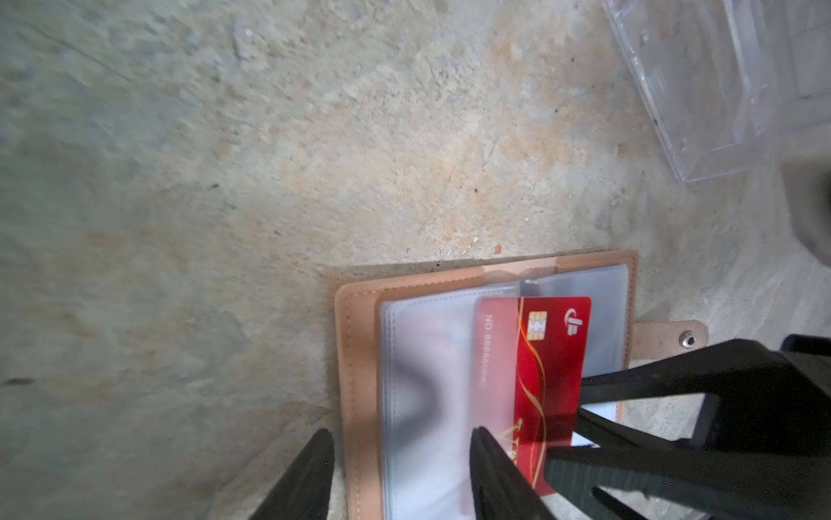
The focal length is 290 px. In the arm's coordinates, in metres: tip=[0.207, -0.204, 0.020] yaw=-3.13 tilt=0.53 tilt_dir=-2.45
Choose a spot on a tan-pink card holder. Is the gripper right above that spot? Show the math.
Tan-pink card holder: at (360, 360)
Spot straight below the gripper: (381, 418)
Error right in the image ~ -0.008 m
Error up in the image ~ 0.022 m
Image right, in the arm's axes = (cos(yaw), sin(yaw)) = (cos(-3.13), sin(-3.13)) = (-1.000, -0.012)
Image up, in the arm's axes = (-sin(yaw), cos(yaw)) = (0.012, -1.000)
Move = error right * image right + error up * image up = -0.008 * (-1.000, -0.012) + 0.022 * (0.012, -1.000) = (0.008, -0.022) m
New position = tip + move = (0.207, -0.204) + (0.008, -0.022) = (0.215, -0.226) m
Length of the move = sqrt(0.008**2 + (-0.022)**2) = 0.023 m
Lined up (within 0.02 m)? 0.023 >= 0.02, so no
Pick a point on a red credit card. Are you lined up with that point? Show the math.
Red credit card: at (553, 360)
Spot straight below the gripper: (381, 418)
Error right in the image ~ 0.082 m
Error up in the image ~ 0.009 m
Image right, in the arm's axes = (cos(yaw), sin(yaw)) = (cos(-3.13), sin(-3.13)) = (-1.000, -0.012)
Image up, in the arm's axes = (-sin(yaw), cos(yaw)) = (0.012, -1.000)
Move = error right * image right + error up * image up = 0.082 * (-1.000, -0.012) + 0.009 * (0.012, -1.000) = (-0.082, -0.010) m
New position = tip + move = (0.207, -0.204) + (-0.082, -0.010) = (0.125, -0.214) m
Length of the move = sqrt((-0.082)**2 + (-0.010)**2) = 0.083 m
Lined up (within 0.02 m)? 0.083 >= 0.02, so no
